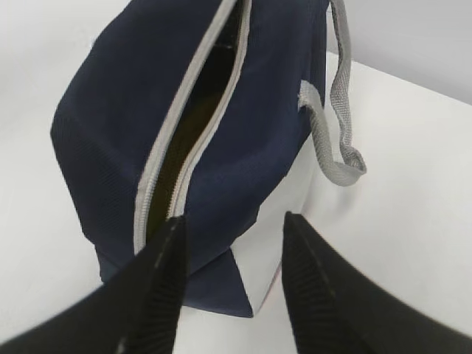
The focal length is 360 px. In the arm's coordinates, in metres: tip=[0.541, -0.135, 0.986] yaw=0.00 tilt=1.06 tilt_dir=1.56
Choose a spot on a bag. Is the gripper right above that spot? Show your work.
Bag: at (226, 117)
Where the gripper would land: (226, 352)
Offset right in the image ≈ -0.002 m
Offset up in the image ≈ 0.090 m
Image right, in the arm's axes = (cos(yaw), sin(yaw)) = (cos(0.00), sin(0.00)) = (1.000, 0.000)
Image up, in the arm's axes = (-sin(yaw), cos(yaw)) = (0.000, 1.000)
Move = offset right × image right + offset up × image up = -0.002 × (1.000, 0.000) + 0.090 × (0.000, 1.000) = (-0.002, 0.090) m
New position = tip + move = (0.541, -0.135) + (-0.002, 0.090) = (0.539, -0.045) m
Length of the move = √((-0.002)² + 0.090²) = 0.090 m
Lined up (within 0.02 m)? 0.090 ≥ 0.02, so no
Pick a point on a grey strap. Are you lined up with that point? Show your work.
Grey strap: at (344, 175)
Where the gripper would land: (226, 352)
Offset right in the image ≈ 0.080 m
Offset up in the image ≈ 0.088 m
Image right, in the arm's axes = (cos(yaw), sin(yaw)) = (cos(0.00), sin(0.00)) = (1.000, 0.000)
Image up, in the arm's axes = (-sin(yaw), cos(yaw)) = (0.000, 1.000)
Move = offset right × image right + offset up × image up = 0.080 × (1.000, 0.000) + 0.088 × (0.000, 1.000) = (0.080, 0.088) m
New position = tip + move = (0.541, -0.135) + (0.080, 0.088) = (0.621, -0.047) m
Length of the move = √(0.080² + 0.088²) = 0.119 m
Lined up (within 0.02 m)? 0.119 ≥ 0.02, so no
